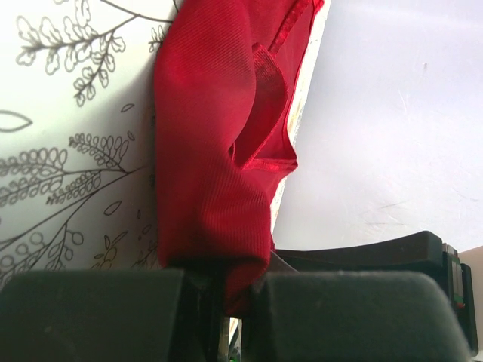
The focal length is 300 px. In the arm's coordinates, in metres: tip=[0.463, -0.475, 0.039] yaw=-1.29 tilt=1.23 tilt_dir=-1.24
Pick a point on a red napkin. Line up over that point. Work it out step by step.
Red napkin: pixel (230, 56)
Going straight down, the gripper lands at: (204, 210)
Error right in the picture ≈ 0.001 m
Error up in the picture ≈ 0.082 m
Picture right, in the arm's axes = (cos(yaw), sin(yaw)) = (cos(-1.29), sin(-1.29)) = (0.277, -0.961)
Picture up, in the arm's axes = (-sin(yaw), cos(yaw)) = (0.961, 0.277)
Move = error right × picture right + error up × picture up = 0.001 × (0.277, -0.961) + 0.082 × (0.961, 0.277) = (0.079, 0.022) m
New position = tip + move = (0.463, -0.475) + (0.079, 0.022) = (0.542, -0.453) m
Length of the move = √(0.079² + 0.022²) = 0.082 m
Lined up already (within 0.02 m)? 0.082 ≥ 0.02, so no
